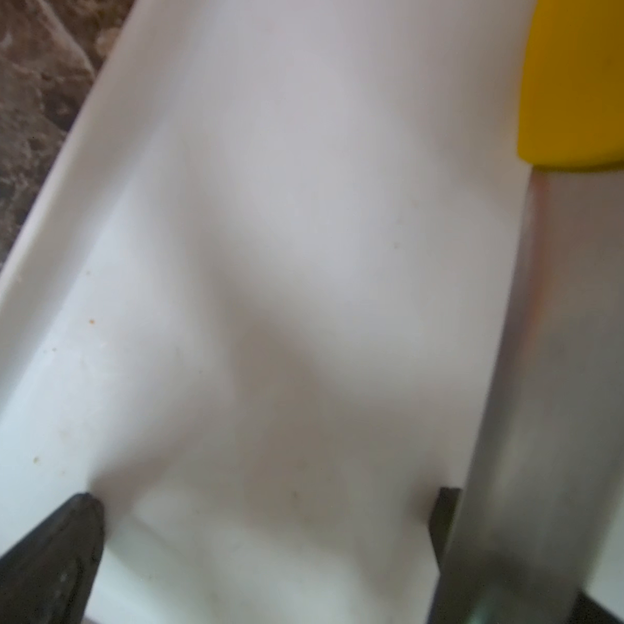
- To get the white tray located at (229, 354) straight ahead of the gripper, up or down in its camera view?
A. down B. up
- B
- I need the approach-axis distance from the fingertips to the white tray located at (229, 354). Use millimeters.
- 14 mm
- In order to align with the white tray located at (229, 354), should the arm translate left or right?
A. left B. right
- A
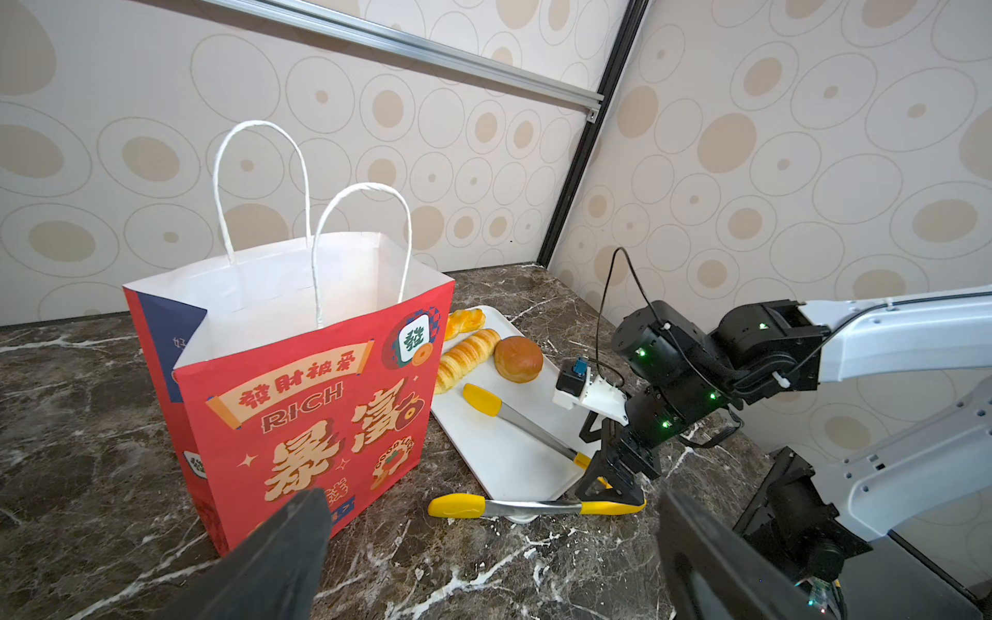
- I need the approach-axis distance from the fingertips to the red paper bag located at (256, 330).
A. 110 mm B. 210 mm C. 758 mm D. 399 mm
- B
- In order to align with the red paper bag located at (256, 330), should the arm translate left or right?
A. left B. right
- A
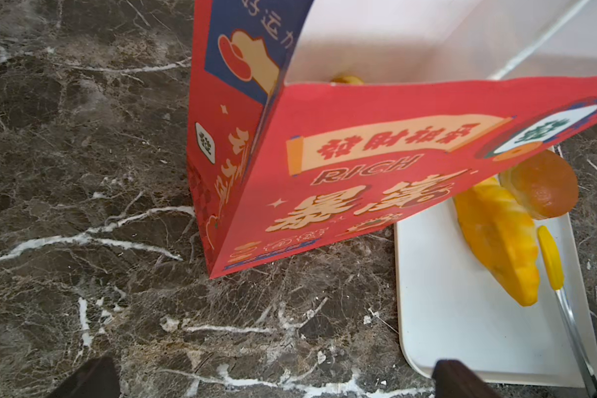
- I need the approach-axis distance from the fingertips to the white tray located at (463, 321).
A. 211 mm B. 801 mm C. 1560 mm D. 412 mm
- A
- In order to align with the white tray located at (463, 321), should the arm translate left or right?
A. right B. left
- A
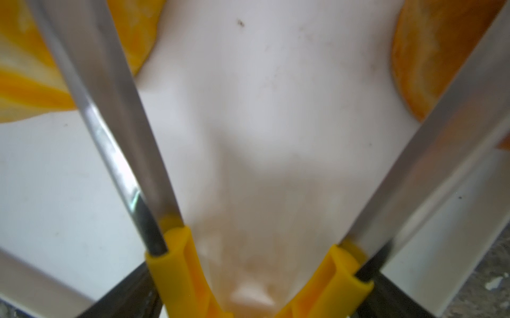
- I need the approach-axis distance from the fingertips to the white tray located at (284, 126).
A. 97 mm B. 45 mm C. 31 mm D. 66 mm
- C
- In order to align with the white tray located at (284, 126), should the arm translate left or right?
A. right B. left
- A
